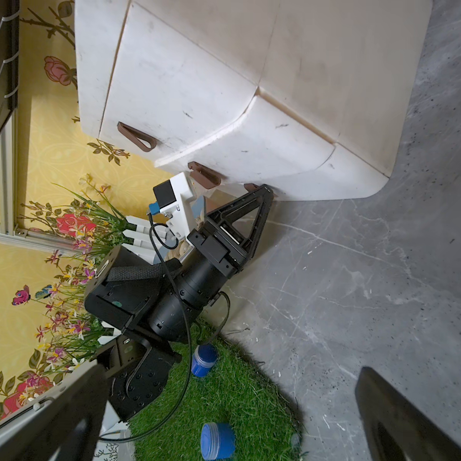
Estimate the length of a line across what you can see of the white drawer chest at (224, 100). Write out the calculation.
Physical size: about 28.7 cm
Endpoints: (80, 100), (409, 100)
Size in pixels = 409 - 80 = 329 px
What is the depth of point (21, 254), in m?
0.814
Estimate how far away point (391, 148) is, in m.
0.230
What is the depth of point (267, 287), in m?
0.332
